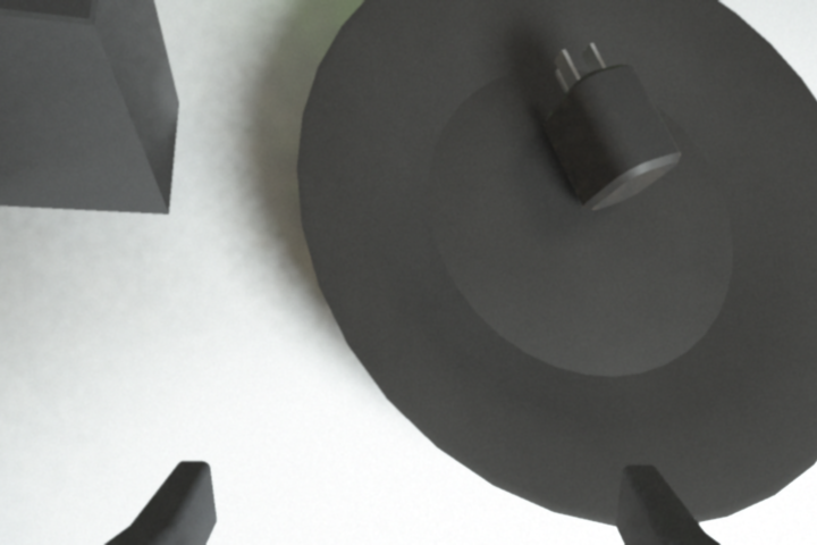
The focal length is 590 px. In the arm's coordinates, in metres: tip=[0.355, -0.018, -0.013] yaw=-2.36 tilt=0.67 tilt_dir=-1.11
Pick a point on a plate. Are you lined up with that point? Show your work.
Plate: at (573, 301)
Where the gripper would land, going straight down: (365, 484)
Error right in the picture: about 0.075 m
Error up in the picture: about 0.063 m
Picture right, in the arm's axes = (cos(yaw), sin(yaw)) = (cos(-2.36), sin(-2.36)) = (-0.710, -0.704)
Picture up, in the arm's axes = (-sin(yaw), cos(yaw)) = (0.704, -0.710)
Move = error right * picture right + error up * picture up = 0.075 * (-0.710, -0.704) + 0.063 * (0.704, -0.710) = (-0.009, -0.098) m
Goal = tip + move = (0.355, -0.018) + (-0.009, -0.098) = (0.346, -0.116) m
Distance to move = sqrt((-0.009)^2 + (-0.098)^2) = 0.098 m
Lined up (within 0.02 m)? 0.098 >= 0.02, so no
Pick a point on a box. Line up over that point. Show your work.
Box: at (48, 105)
Where the gripper would land, going straight down: (365, 484)
Error right in the picture: about -0.085 m
Error up in the picture: about 0.085 m
Picture right, in the arm's axes = (cos(yaw), sin(yaw)) = (cos(-2.36), sin(-2.36)) = (-0.710, -0.704)
Picture up, in the arm's axes = (-sin(yaw), cos(yaw)) = (0.704, -0.710)
Move = error right * picture right + error up * picture up = -0.085 * (-0.710, -0.704) + 0.085 * (0.704, -0.710) = (0.120, -0.001) m
Goal = tip + move = (0.355, -0.018) + (0.120, -0.001) = (0.475, -0.019) m
Distance to move = sqrt(0.120^2 + (-0.001)^2) = 0.120 m
Lined up before moving (within 0.02 m)? 0.120 >= 0.02, so no
